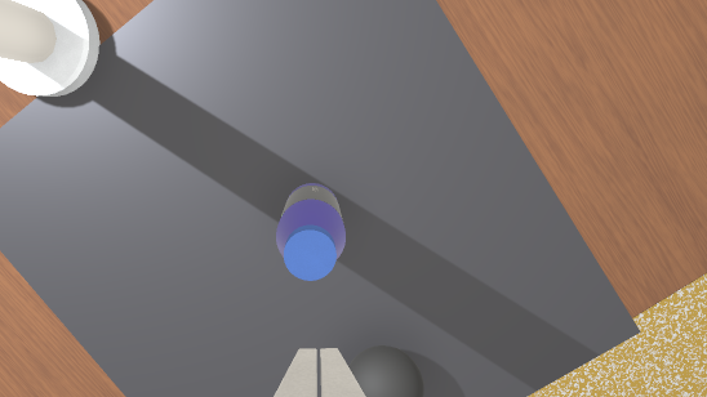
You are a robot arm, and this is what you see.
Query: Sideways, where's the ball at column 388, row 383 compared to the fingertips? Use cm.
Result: Approximately 5.9 centimetres right.
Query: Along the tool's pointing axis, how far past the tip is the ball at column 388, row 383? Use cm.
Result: 20.5 centimetres along the approach axis.
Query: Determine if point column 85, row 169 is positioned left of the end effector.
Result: Yep.
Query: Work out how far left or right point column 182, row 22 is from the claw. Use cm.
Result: I'd say 10.7 centimetres left.
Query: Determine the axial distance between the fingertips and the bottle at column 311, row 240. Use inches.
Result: Approximately 5.0 inches.
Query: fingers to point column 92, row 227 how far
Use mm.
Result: That's about 334 millimetres.
